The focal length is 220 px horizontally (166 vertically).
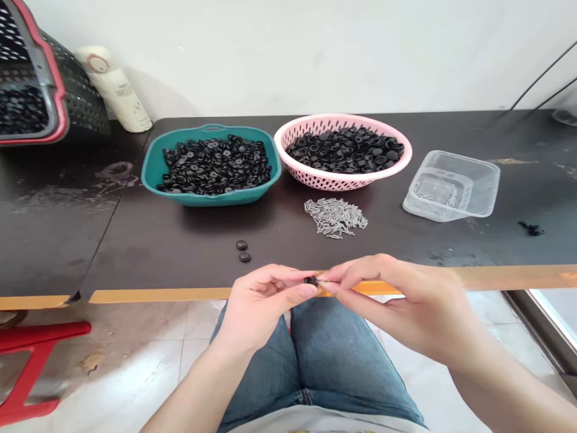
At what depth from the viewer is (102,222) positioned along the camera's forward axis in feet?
1.136

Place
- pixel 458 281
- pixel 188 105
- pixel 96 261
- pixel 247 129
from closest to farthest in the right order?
pixel 458 281 → pixel 96 261 → pixel 247 129 → pixel 188 105

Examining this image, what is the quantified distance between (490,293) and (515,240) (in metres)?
1.131

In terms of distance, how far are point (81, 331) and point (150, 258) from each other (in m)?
1.003

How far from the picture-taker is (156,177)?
34.5cm

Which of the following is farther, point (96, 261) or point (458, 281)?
point (96, 261)

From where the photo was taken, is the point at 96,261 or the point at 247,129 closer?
the point at 96,261

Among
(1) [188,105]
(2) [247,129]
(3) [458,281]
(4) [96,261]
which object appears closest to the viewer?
(3) [458,281]

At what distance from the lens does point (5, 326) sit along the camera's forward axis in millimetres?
648

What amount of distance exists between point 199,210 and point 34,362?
975 millimetres

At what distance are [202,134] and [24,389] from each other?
1143 mm

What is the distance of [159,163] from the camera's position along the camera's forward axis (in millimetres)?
369

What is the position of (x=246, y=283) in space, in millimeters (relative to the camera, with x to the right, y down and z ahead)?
(-42, 87, 205)

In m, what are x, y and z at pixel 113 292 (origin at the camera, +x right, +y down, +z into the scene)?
(-0.248, 0.143, 0.275)

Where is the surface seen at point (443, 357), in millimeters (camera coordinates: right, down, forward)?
(101, 123, 150)

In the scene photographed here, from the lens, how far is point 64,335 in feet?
2.413

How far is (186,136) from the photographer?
0.409m

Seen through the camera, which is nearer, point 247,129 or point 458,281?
point 458,281

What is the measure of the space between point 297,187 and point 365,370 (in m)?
0.473

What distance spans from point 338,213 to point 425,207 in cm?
15.8

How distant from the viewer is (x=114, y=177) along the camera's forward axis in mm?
417

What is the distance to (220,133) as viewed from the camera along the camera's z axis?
0.417 metres

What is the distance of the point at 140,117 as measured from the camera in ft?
1.624
